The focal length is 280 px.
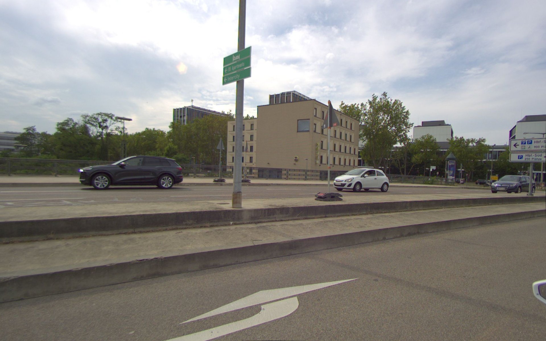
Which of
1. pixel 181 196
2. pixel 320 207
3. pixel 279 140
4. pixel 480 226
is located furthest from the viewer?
pixel 279 140

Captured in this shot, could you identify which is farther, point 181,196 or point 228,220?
point 181,196

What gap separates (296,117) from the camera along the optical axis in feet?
171

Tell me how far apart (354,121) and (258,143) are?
2712 cm

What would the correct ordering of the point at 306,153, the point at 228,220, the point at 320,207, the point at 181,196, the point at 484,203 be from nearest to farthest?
the point at 228,220 → the point at 320,207 → the point at 181,196 → the point at 484,203 → the point at 306,153

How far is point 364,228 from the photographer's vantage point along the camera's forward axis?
20.6 feet

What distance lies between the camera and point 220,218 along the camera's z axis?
594 cm

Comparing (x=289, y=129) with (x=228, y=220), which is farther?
(x=289, y=129)

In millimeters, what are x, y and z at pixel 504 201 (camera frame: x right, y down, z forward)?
(9912, 1223, 12087)

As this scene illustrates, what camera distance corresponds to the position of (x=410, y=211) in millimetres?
8499

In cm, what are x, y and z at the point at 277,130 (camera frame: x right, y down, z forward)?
(50, -790, 5456)

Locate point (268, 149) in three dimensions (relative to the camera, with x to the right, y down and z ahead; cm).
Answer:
(-137, -438, 5594)

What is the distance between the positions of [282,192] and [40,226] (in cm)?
958

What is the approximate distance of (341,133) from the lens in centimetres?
6282

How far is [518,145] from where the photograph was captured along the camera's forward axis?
15.2 meters

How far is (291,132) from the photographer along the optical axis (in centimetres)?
5283

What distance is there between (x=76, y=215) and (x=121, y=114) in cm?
2788

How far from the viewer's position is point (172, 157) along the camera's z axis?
70.5 meters

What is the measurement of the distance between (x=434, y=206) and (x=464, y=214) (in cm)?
111

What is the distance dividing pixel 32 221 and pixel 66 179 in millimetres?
13326

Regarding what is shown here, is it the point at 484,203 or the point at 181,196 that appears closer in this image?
the point at 181,196

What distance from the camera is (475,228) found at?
7.73m

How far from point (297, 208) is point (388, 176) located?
531 inches
